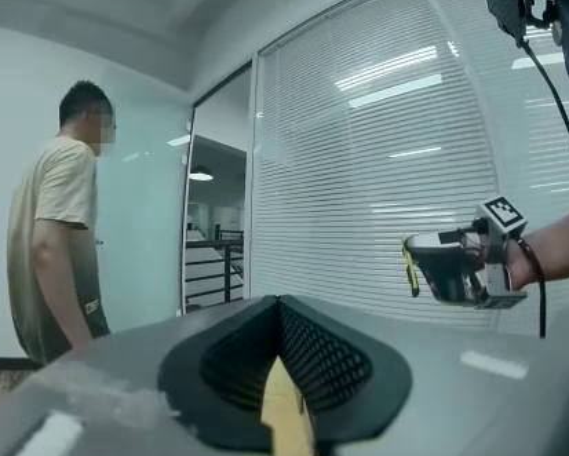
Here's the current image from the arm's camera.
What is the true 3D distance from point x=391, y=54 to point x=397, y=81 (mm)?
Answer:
roughly 151 millimeters
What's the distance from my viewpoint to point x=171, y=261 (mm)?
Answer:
roughly 1642 millimeters
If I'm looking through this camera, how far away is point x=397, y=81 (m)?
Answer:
roughly 0.671 meters
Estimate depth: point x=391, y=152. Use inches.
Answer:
roughly 28.6 inches
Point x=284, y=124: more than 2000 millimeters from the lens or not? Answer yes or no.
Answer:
no
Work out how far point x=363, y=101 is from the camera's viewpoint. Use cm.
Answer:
roughly 77.1 centimeters
